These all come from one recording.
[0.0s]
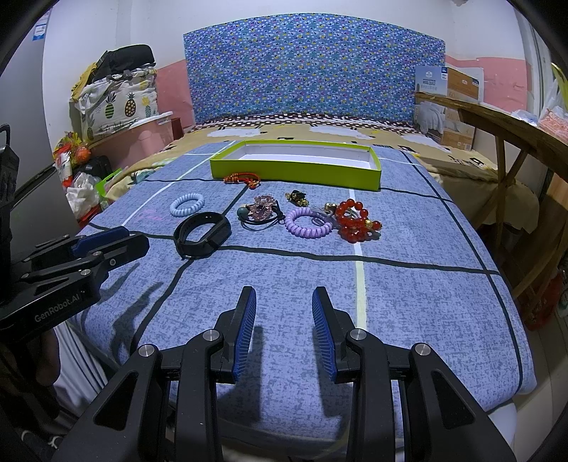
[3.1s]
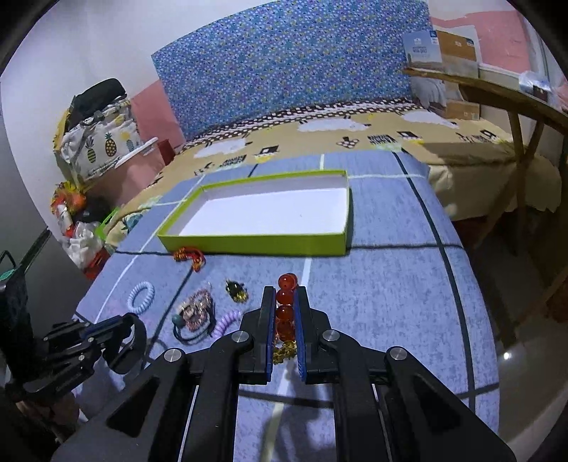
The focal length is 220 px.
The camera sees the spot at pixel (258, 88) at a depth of 117.9 cm.
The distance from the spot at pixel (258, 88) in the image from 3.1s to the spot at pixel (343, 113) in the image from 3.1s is 58.6 cm.
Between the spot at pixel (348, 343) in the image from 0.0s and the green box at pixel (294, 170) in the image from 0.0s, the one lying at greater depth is the green box at pixel (294, 170) in the image from 0.0s.
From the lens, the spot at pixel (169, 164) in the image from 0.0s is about 46.3 cm away.
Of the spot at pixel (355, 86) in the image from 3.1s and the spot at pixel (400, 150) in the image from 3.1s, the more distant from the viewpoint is the spot at pixel (355, 86) in the image from 3.1s.
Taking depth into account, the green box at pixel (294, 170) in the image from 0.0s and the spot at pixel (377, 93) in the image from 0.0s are 142.9 cm apart.
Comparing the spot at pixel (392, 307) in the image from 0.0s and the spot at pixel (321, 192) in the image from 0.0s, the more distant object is the spot at pixel (321, 192) in the image from 0.0s.
